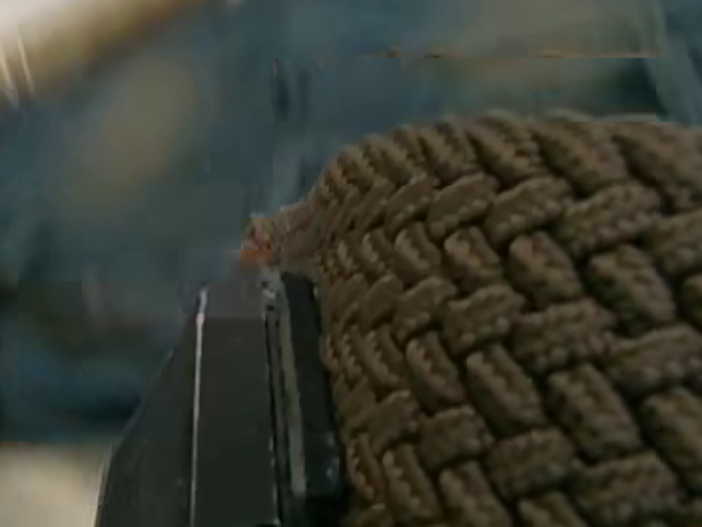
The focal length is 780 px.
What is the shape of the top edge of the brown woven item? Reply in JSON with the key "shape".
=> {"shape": "curved"}
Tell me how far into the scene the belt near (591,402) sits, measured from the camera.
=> 0.058 m
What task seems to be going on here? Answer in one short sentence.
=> The gripper seems to be handling a brown braided item.
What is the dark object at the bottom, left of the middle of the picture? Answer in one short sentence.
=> It looks like a black finger of the gripper.
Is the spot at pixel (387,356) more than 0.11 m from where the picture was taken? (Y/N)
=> N
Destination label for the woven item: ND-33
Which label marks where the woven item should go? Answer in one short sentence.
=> The woven item should go to ND-33.
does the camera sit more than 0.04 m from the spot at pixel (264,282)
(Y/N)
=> Y
